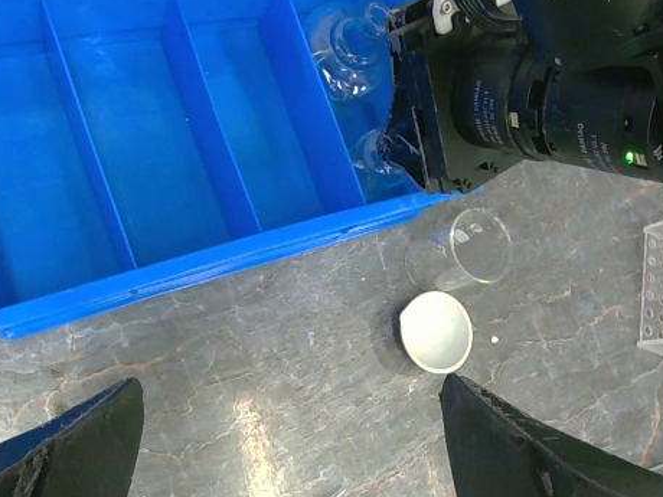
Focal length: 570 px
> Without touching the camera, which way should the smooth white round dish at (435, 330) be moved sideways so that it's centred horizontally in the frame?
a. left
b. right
a
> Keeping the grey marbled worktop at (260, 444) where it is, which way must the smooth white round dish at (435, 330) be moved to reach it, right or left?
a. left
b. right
a
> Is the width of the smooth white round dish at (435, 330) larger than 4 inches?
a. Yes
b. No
b
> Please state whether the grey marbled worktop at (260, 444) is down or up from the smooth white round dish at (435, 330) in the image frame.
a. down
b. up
a
